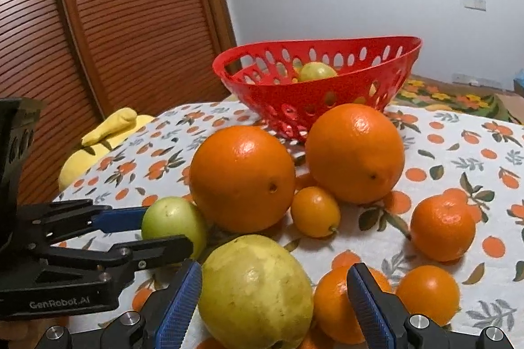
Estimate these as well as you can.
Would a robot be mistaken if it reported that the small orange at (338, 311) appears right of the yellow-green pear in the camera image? no
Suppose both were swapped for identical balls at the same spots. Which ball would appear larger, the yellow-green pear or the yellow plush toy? the yellow-green pear
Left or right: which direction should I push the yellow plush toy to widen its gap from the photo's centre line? left
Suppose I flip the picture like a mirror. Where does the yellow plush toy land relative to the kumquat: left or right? right
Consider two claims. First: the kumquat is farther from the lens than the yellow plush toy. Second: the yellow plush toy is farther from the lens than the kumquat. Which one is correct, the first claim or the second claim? the second claim
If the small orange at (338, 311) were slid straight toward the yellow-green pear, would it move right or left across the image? left
